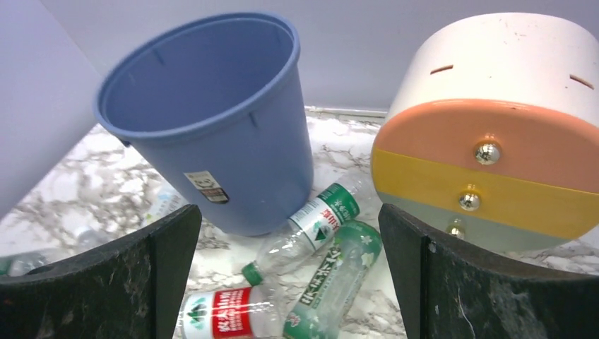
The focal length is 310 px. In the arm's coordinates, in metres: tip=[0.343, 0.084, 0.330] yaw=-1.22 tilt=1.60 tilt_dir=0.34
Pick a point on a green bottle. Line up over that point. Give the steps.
Green bottle: at (335, 283)
Going straight down, the gripper lands: below the image
Error right in the image ≈ -0.001 m
Error up in the image ≈ 0.061 m
Image right, in the arm's axes = (cos(yaw), sin(yaw)) = (cos(-1.22), sin(-1.22)) = (0.344, -0.939)
Image up, in the arm's axes = (-sin(yaw), cos(yaw)) = (0.939, 0.344)
Move = error right × image right + error up × image up = -0.001 × (0.344, -0.939) + 0.061 × (0.939, 0.344) = (0.057, 0.022) m
Target = tip + move = (0.343, 0.084) + (0.057, 0.022) = (0.400, 0.106) m
Length of the move = √(0.057² + 0.022²) = 0.061 m
Lined up to begin with (within 0.02 m)? 0.061 ≥ 0.02, so no
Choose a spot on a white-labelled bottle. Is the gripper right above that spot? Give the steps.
White-labelled bottle: at (314, 224)
Going straight down, the gripper lands: below the image
Error right in the image ≈ -0.023 m
Error up in the image ≈ 0.146 m
Image right, in the arm's axes = (cos(yaw), sin(yaw)) = (cos(-1.22), sin(-1.22)) = (0.344, -0.939)
Image up, in the arm's axes = (-sin(yaw), cos(yaw)) = (0.939, 0.344)
Move = error right × image right + error up × image up = -0.023 × (0.344, -0.939) + 0.146 × (0.939, 0.344) = (0.129, 0.072) m
Target = tip + move = (0.343, 0.084) + (0.129, 0.072) = (0.472, 0.156) m
Length of the move = √(0.129² + 0.072²) = 0.148 m
Lined up (within 0.02 m)? 0.148 ≥ 0.02, so no
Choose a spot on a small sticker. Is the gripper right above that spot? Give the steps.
Small sticker: at (206, 186)
Going straight down, the gripper lands: below the image
Error right in the image ≈ -0.131 m
Error up in the image ≈ 0.140 m
Image right, in the arm's axes = (cos(yaw), sin(yaw)) = (cos(-1.22), sin(-1.22)) = (0.344, -0.939)
Image up, in the arm's axes = (-sin(yaw), cos(yaw)) = (0.939, 0.344)
Move = error right × image right + error up × image up = -0.131 × (0.344, -0.939) + 0.140 × (0.939, 0.344) = (0.086, 0.171) m
Target = tip + move = (0.343, 0.084) + (0.086, 0.171) = (0.429, 0.255) m
Length of the move = √(0.086² + 0.171²) = 0.191 m
Lined up (within 0.02 m)? 0.191 ≥ 0.02, so no
